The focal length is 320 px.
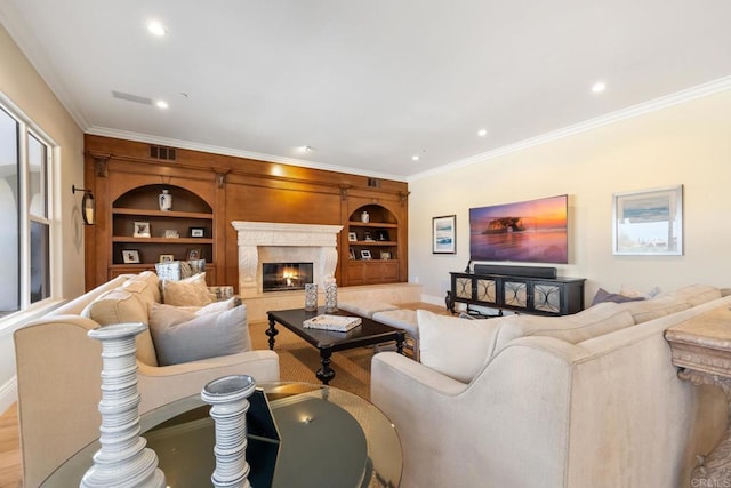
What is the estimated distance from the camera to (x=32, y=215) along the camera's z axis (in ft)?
9.45

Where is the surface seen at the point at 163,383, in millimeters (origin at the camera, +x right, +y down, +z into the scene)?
(-837, 579, 1330)

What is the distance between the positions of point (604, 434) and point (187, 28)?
318cm

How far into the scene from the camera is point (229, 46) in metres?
2.52

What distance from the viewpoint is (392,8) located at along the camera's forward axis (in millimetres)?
2113

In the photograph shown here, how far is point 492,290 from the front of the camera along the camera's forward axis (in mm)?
4723

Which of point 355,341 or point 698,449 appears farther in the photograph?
point 355,341

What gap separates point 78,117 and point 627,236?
660 centimetres

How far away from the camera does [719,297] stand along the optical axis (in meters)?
2.00

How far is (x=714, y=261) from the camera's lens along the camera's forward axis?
10.1 feet

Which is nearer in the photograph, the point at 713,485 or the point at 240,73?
the point at 713,485

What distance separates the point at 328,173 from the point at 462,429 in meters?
5.47

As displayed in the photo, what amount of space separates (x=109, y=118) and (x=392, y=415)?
477 centimetres

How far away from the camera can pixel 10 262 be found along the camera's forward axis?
257cm

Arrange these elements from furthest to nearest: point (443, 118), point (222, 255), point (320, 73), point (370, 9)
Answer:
point (222, 255), point (443, 118), point (320, 73), point (370, 9)

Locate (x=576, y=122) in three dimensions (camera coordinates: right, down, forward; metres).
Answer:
(2.65, -1.52, 4.02)

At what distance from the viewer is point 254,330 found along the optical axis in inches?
176

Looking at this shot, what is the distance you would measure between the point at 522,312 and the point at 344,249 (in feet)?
10.8

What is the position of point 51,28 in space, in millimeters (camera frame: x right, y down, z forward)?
(-2266, -1560, 2314)

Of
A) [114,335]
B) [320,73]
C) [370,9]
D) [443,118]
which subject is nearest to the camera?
[114,335]

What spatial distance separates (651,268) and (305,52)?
13.5ft

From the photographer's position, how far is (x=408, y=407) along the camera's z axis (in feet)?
4.25

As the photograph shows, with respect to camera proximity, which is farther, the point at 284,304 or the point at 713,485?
the point at 284,304
